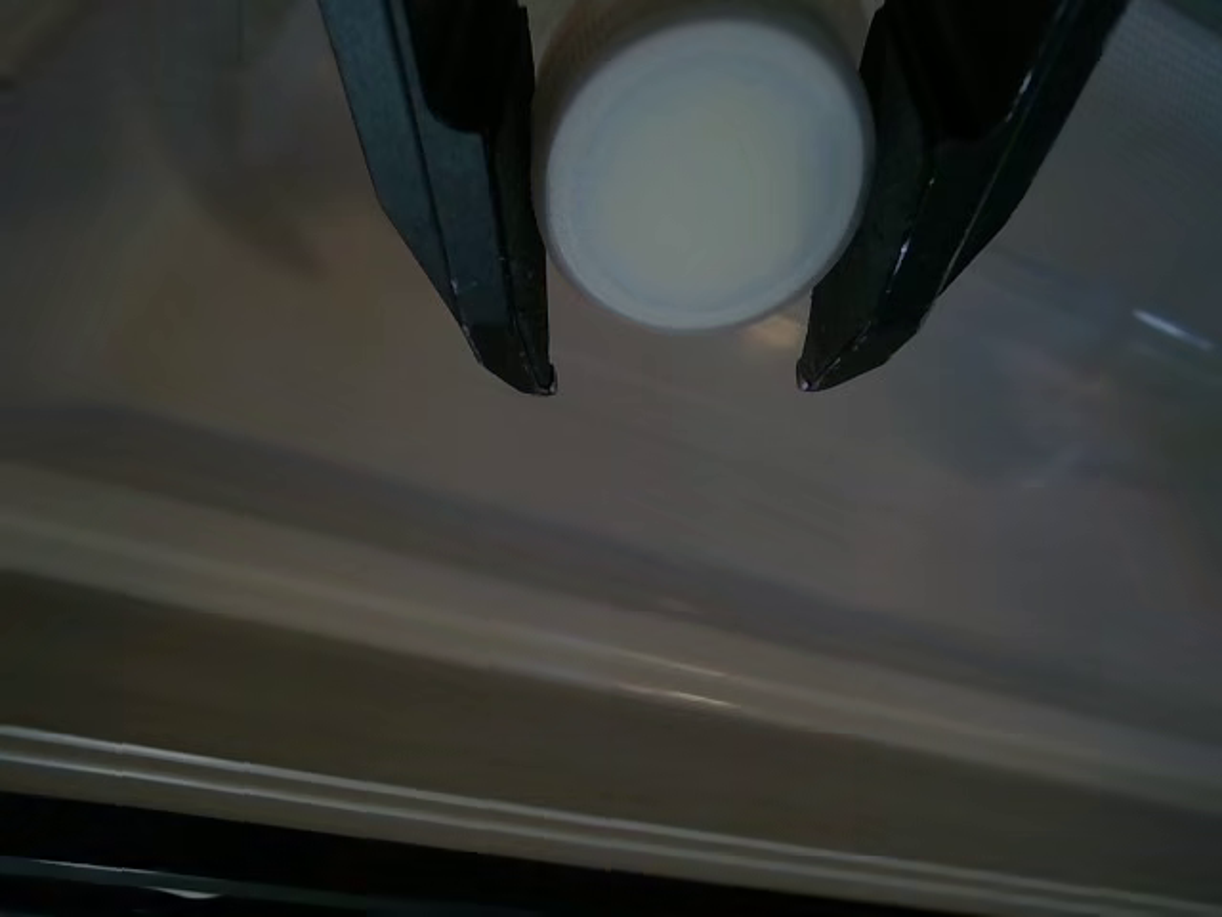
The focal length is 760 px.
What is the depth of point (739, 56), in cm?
6.8
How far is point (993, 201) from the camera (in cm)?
6.9
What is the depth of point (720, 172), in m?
0.074
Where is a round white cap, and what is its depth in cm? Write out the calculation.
Pixel: (705, 182)
Opposite edges: (535, 166), (873, 166)
Size in pixels = 873 - 535 = 338 px
Actual size ≈ 3.3 cm
Depth = focal length × actual size / size in pixels = 760 × 3.3 / 338 = 7.4 cm
